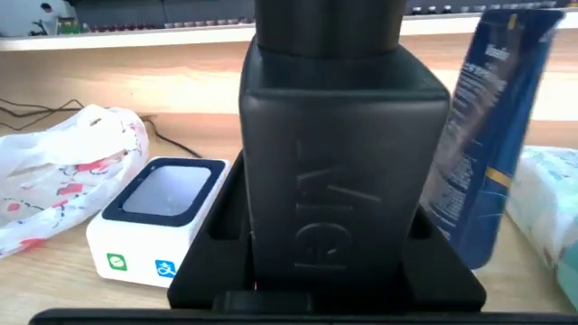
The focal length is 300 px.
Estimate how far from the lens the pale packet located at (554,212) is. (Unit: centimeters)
The camera is 23.0 cm from the pale packet located at (554,212).
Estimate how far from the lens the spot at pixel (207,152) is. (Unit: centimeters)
The camera is 46.9 cm from the spot at pixel (207,152).
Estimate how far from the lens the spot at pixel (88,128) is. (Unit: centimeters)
The camera is 45.8 cm from the spot at pixel (88,128).
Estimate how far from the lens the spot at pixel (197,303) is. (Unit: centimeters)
The camera is 6.4 cm from the spot at pixel (197,303).
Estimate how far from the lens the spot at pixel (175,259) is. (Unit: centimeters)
The camera is 22.6 cm from the spot at pixel (175,259).
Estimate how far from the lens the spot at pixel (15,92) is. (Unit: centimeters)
The camera is 73.6 cm from the spot at pixel (15,92).
